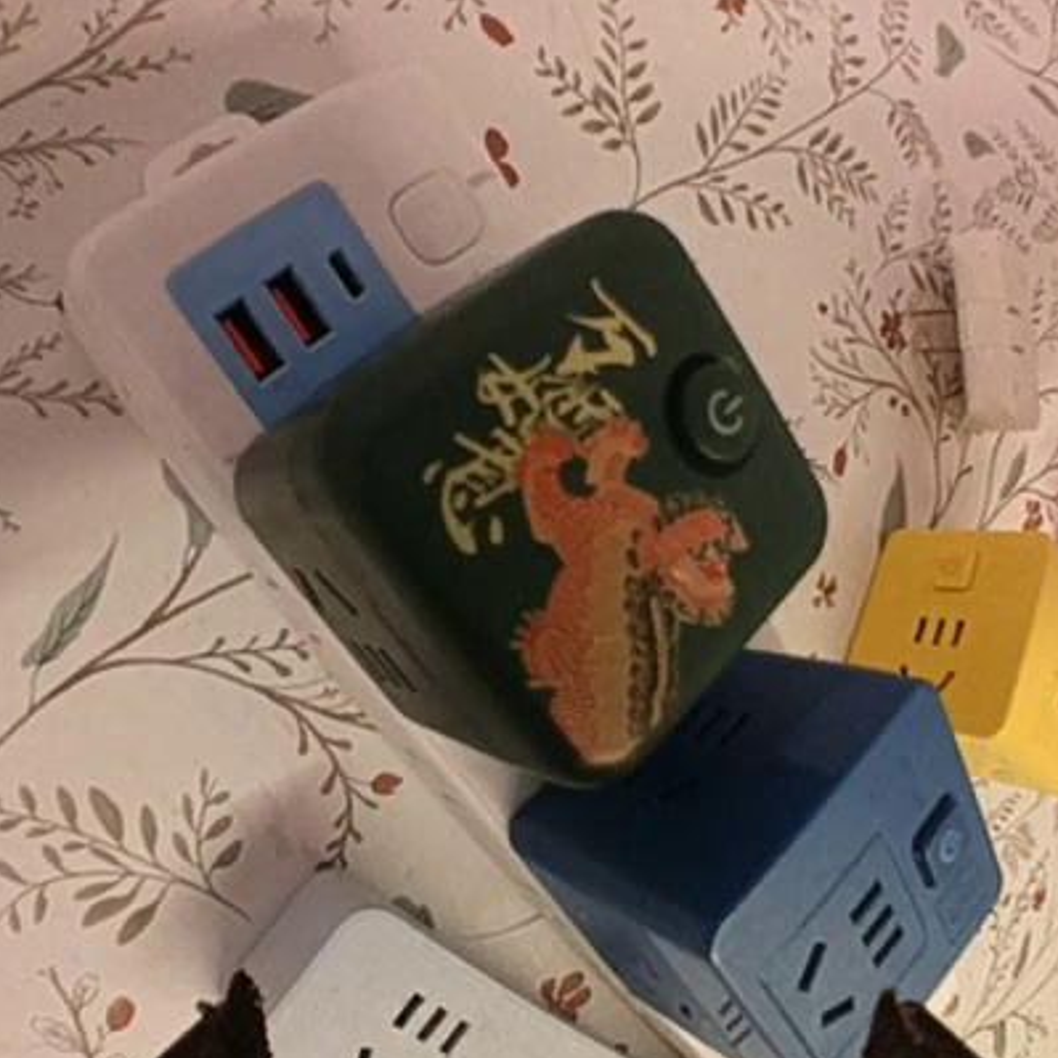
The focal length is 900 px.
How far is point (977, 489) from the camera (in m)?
0.290
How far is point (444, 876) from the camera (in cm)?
19.2
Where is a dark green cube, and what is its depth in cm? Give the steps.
Location: (547, 513)
Edge pixels: (420, 322), (695, 699)
Size in the image = sqrt((695 - 420)^2 + (699 - 322)^2) = 467 px
True size ≈ 5.5 cm
Distance = focal length * true size / size in the image = 900 * 5.5 / 467 = 10.6 cm
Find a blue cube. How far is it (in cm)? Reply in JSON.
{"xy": [794, 865], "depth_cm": 12.3}
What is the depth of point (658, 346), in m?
0.105
